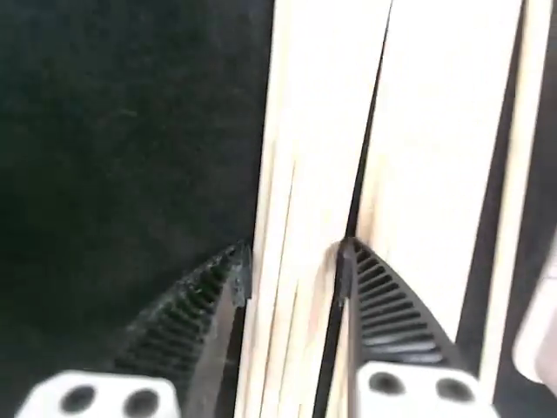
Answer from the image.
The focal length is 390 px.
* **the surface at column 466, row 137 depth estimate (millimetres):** 120
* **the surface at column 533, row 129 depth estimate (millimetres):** 120
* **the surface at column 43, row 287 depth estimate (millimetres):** 118
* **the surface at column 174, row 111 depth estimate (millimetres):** 104
